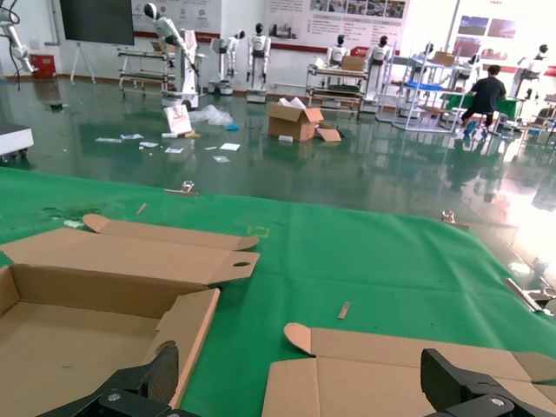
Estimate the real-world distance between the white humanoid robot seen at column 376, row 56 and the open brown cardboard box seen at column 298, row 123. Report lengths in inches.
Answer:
Best guess: 83.1 inches.
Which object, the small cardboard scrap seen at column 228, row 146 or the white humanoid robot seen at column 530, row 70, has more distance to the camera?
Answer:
Looks like the white humanoid robot.
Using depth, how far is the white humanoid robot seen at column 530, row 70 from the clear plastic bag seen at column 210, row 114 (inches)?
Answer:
approx 183.1 inches
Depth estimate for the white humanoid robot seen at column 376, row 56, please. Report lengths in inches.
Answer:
It's 204.7 inches away.
